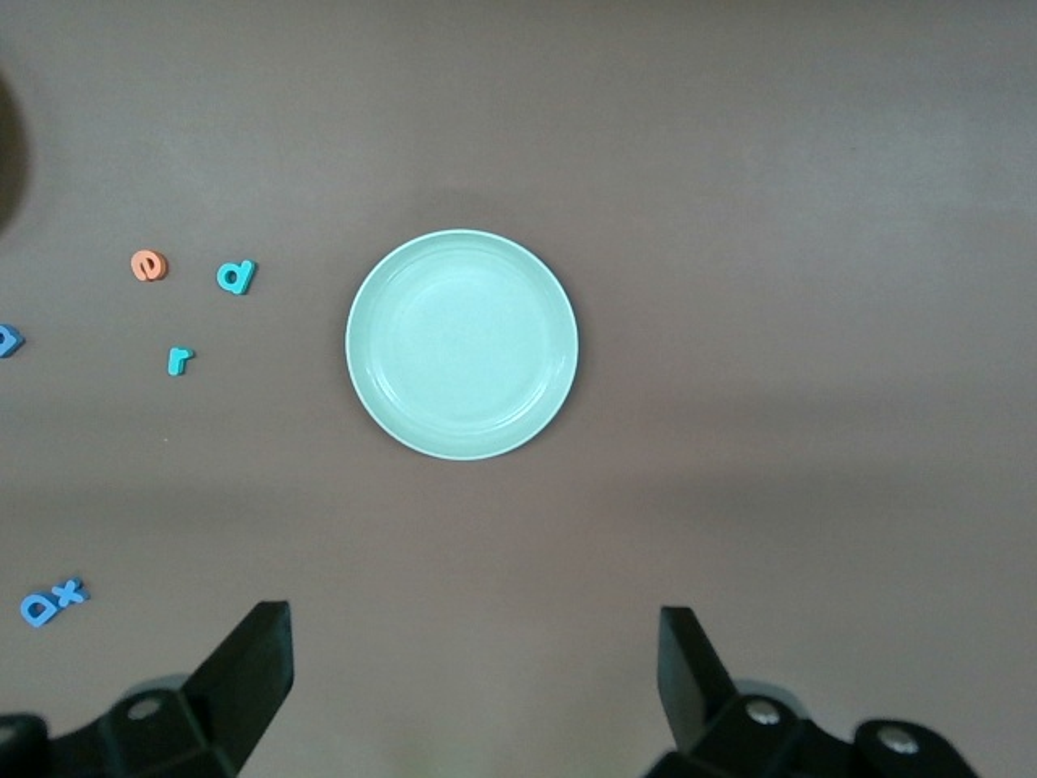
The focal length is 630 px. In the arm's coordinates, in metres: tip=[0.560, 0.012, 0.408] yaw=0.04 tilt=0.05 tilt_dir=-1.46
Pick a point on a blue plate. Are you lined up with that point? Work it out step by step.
Blue plate: pixel (462, 344)
Spot straight below the gripper: (504, 381)
Offset right in the image ≈ -0.037 m
Offset up in the image ≈ 0.034 m
Image right, in the arm's axes = (cos(yaw), sin(yaw)) = (cos(0.04), sin(0.04)) = (0.999, 0.040)
Image up, in the arm's axes = (-sin(yaw), cos(yaw)) = (-0.040, 0.999)
Move = offset right × image right + offset up × image up = -0.037 × (0.999, 0.040) + 0.034 × (-0.040, 0.999) = (-0.038, 0.032) m
New position = tip + move = (0.560, 0.012) + (-0.038, 0.032) = (0.522, 0.044) m
Distance to move = √((-0.038)² + 0.032²) = 0.050 m
Lined up (within 0.02 m)? 0.050 ≥ 0.02, so no
